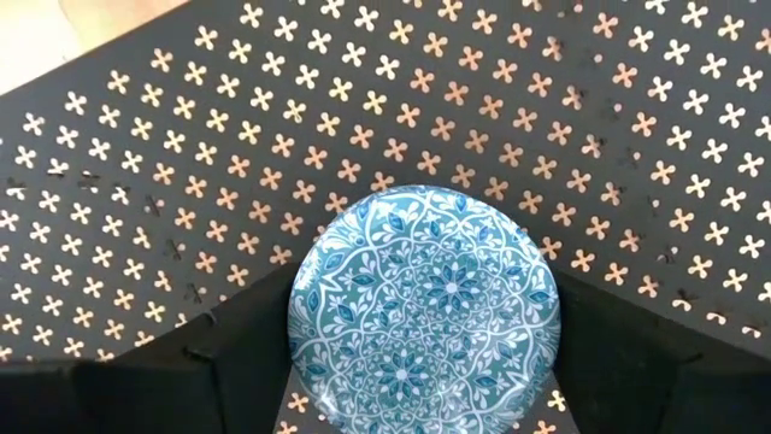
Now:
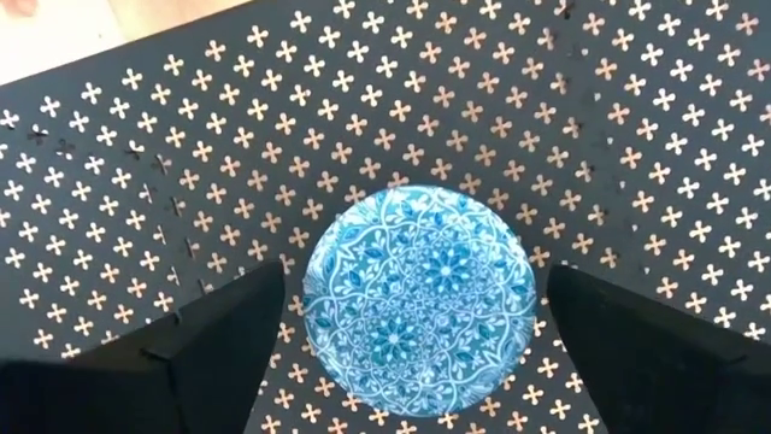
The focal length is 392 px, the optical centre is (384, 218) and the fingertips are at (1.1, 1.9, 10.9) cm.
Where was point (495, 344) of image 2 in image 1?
[519, 362]
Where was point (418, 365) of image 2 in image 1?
[435, 400]
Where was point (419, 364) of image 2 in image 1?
[436, 398]
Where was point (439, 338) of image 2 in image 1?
[453, 365]
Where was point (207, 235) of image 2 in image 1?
[224, 246]
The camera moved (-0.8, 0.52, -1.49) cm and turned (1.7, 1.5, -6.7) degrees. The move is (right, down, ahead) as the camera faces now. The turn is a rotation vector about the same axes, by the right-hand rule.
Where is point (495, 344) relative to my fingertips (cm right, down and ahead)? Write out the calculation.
Match in image 1: (519, 362)
Lens distortion: small
Without the rotation = (519, 362) rotated by (-1.7, -1.5, 6.7) degrees = (491, 388)
Disparity in y = 388 - 344 = 44 px
Pixels from centre = 388 - 218 = 170 px
Depth = (focal length * move down - pixels from centre * move ahead) / disparity = (392 * 0.52 - 170 * (-1.49)) / 44 = (203.84 - (-253.3)) / 44 = 457.14 / 44 = 10.4 cm
Right of the camera = (x - centre x) * depth / focal length = (495 - 384) * 10.4 / 392 = 2.9 cm
Down from the camera = (y - centre y) * depth / focal length = (344 - 218) * 10.4 / 392 = 3.3 cm
From the fingertips = (right, down, depth) - fingertips = (2.9, 3.3, 10.4) - (1.1, 1.9, 10.9) = (1.8, 1.4, -0.5) cm
Between the fingers? maybe
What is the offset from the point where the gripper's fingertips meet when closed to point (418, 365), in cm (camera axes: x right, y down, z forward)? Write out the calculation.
Match in image 1: (435, 400)
Lens distortion: small
Without the rotation = (435, 400) rotated by (-1.7, -1.5, 6.7) degrees = (403, 418)
Disparity in y = 418 - 365 = 53 px
Pixels from centre = 418 - 218 = 200 px
Depth = (focal length * move down - pixels from centre * move ahead) / disparity = (392 * 0.52 - 200 * (-1.49)) / 53 = (203.84 - (-298)) / 53 = 501.84 / 53 = 9.5 cm
Right of the camera = (x - centre x) * depth / focal length = (418 - 384) * 9.5 / 392 = 0.8 cm
Down from the camera = (y - centre y) * depth / focal length = (365 - 218) * 9.5 / 392 = 3.6 cm
From the fingertips = (right, down, depth) - fingertips = (0.8, 3.6, 9.5) - (1.1, 1.9, 10.9) = (-0.3, 1.7, -1.4) cm
Between the fingers? maybe
